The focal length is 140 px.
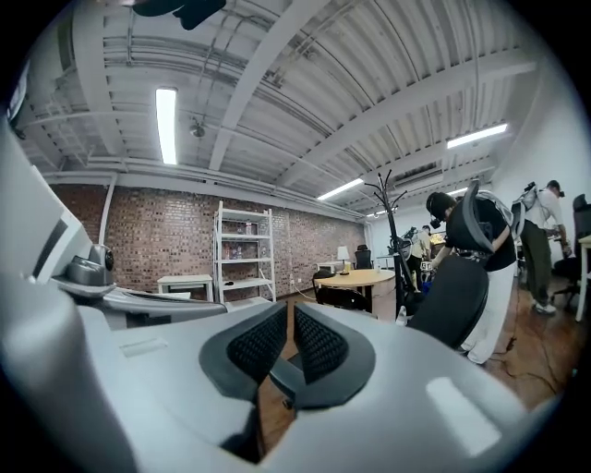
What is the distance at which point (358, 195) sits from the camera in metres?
4.321

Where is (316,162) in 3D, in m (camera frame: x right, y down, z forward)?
(0.412, -1.294, 2.345)

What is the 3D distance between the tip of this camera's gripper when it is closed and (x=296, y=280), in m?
3.511

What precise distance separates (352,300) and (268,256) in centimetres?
241.2

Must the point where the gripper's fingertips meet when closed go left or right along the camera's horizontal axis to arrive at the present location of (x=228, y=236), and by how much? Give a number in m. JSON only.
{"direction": "left", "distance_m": 1.057}

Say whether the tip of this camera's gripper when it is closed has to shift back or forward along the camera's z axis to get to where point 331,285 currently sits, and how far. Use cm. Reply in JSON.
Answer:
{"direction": "forward", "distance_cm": 122.1}

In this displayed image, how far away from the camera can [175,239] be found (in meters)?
2.042

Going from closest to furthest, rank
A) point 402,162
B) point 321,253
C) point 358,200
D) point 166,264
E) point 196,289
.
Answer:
point 166,264 < point 196,289 < point 402,162 < point 321,253 < point 358,200

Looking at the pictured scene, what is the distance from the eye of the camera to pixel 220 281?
1.886 m

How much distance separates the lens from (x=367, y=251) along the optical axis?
149.51 inches

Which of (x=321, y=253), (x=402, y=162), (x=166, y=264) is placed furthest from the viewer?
(x=321, y=253)

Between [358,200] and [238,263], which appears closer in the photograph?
[238,263]

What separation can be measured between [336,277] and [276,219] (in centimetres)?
224.3

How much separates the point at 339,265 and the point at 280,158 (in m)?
3.143

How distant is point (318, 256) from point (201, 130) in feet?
12.480

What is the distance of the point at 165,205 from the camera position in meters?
1.990

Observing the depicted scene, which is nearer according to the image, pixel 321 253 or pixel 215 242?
pixel 215 242

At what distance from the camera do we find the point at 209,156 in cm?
222.1

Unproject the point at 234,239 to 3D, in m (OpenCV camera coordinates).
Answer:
(-1.201, 0.126, 2.684)

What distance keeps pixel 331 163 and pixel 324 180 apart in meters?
0.716

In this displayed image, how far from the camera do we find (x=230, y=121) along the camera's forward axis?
1.288 m

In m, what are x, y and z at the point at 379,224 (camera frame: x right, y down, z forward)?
(3.401, -0.372, 4.958)

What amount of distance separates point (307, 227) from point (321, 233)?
1.913ft

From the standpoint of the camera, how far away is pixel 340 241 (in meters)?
4.807

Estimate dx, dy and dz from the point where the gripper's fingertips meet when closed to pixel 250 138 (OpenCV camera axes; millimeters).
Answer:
(-558, -1313, 1481)

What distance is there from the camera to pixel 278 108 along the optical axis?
150.6 centimetres

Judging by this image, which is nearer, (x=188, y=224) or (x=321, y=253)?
(x=188, y=224)
